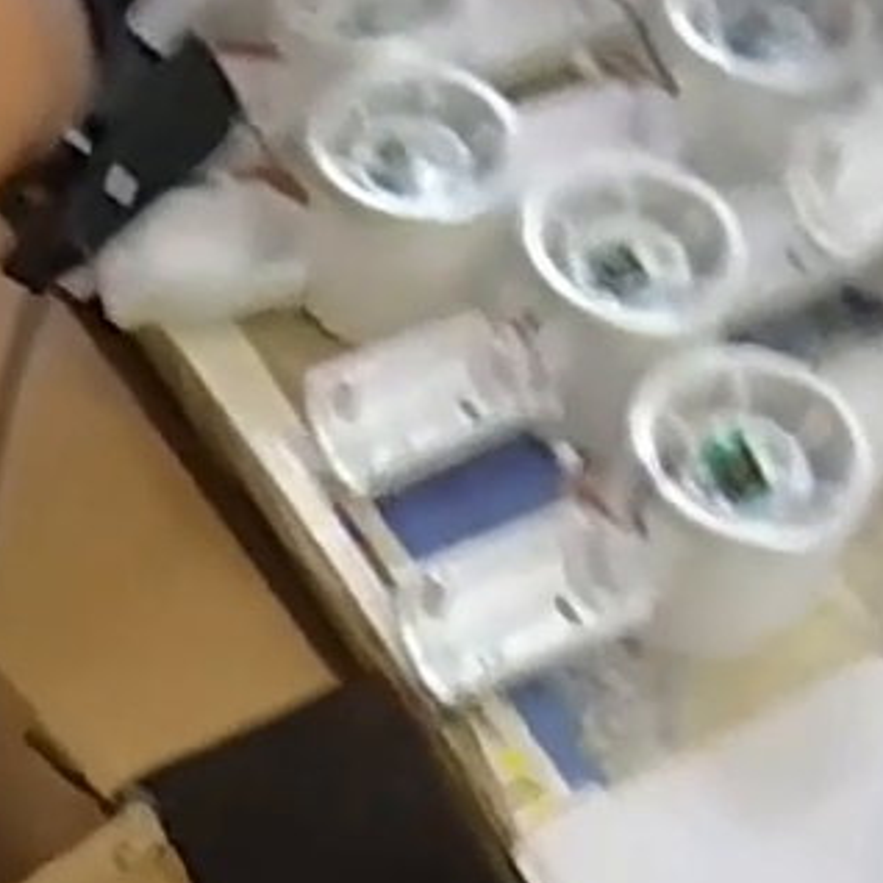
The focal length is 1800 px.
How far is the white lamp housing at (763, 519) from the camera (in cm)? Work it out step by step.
Edge pixels: (731, 344), (731, 656)
Actual size ≈ 7.8 cm
Size in pixels = 656 − 344 = 312 px
Depth = focal length × actual size ÷ size in pixels = 1800 × 7.8 ÷ 312 = 45.0 cm
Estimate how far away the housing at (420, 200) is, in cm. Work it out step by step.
Edge pixels: (385, 56), (385, 337)
Actual size ≈ 7.8 cm
Size in pixels = 337 − 56 = 281 px
Depth = focal length × actual size ÷ size in pixels = 1800 × 7.8 ÷ 281 = 50.0 cm
